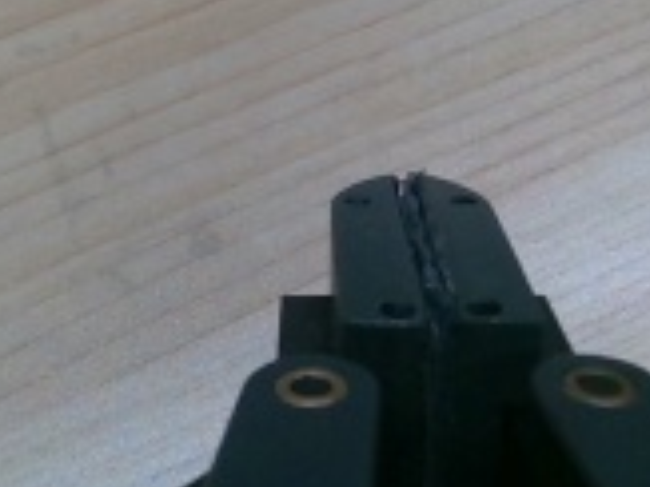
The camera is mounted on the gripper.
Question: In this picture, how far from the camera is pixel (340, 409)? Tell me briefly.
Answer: The camera sees pixel (340, 409) at a depth of 2.8 inches.

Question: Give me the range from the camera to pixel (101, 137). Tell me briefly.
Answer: Pixel (101, 137) is at a depth of 6.3 inches.

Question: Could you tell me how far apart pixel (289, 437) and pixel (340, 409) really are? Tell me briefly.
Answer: The distance separating pixel (289, 437) and pixel (340, 409) is roughly 0.2 inches.

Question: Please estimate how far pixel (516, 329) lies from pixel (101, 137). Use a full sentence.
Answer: The segment joining pixel (516, 329) and pixel (101, 137) has a length of 4.2 inches.

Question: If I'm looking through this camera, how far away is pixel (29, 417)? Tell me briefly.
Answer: The distance between the lens and pixel (29, 417) is 5.5 inches.

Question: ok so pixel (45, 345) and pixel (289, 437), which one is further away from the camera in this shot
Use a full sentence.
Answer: In terms of distance to the camera, between pixel (45, 345) and pixel (289, 437) the larger belongs to pixel (45, 345).

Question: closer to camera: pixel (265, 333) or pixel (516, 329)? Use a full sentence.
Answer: Of pixel (265, 333) and pixel (516, 329), the lower depth value goes to pixel (516, 329).

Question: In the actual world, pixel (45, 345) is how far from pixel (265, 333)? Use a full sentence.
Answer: The vector from pixel (45, 345) to pixel (265, 333) has a length of 1.4 inches.

